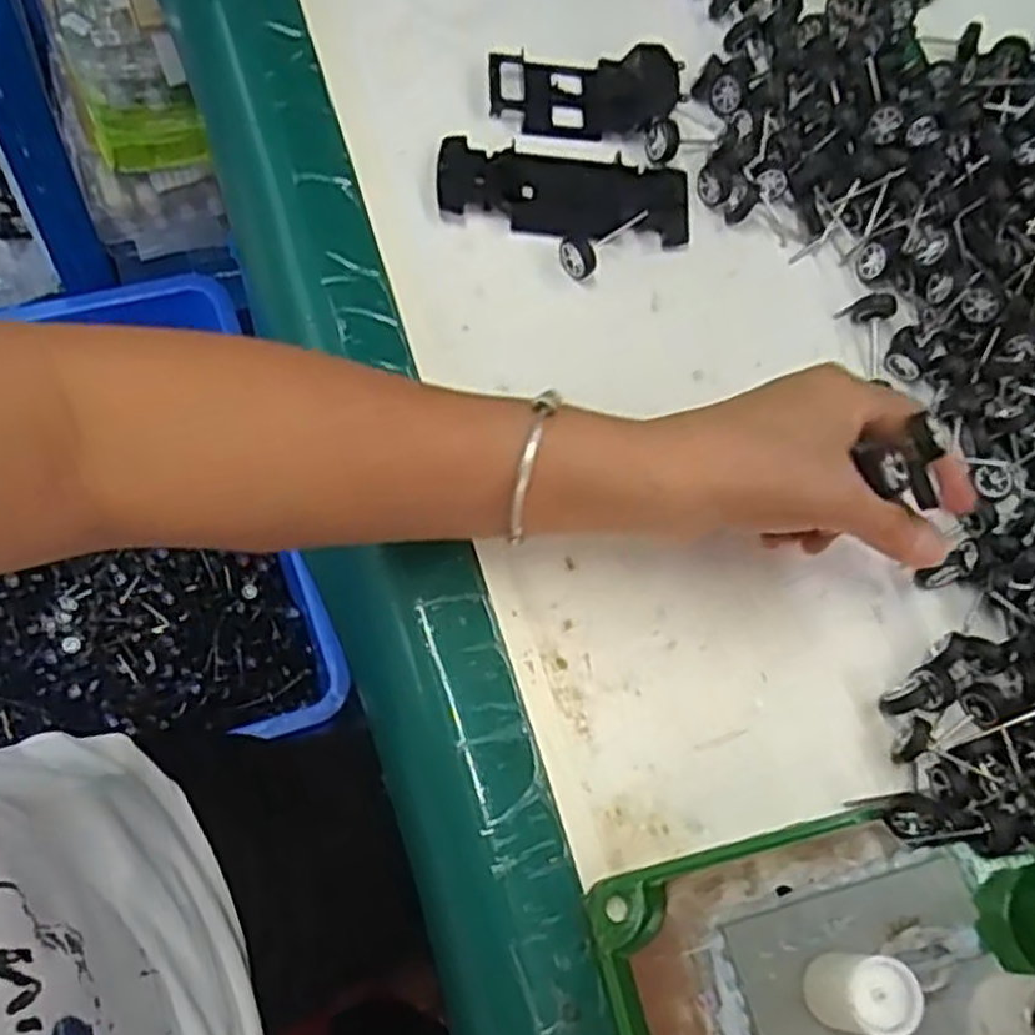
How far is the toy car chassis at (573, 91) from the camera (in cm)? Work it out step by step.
Edge pixels: (489, 101), (680, 89)
True size ≈ 9.8 cm
Size in the image = √((680 - 489)² + (101 - 89)²) = 191 px
Focal length ≈ 920 px
Distance = focal length × true size / size in the image = 920 × 9.8 / 191 = 47.2 cm
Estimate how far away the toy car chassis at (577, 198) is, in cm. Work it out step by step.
Edge pixels: (436, 176), (688, 214)
True size ≈ 12.6 cm
Size in the image = √((688 - 436)² + (214 - 176)²) = 255 px
Distance = focal length × true size / size in the image = 920 × 12.6 / 255 = 45.5 cm
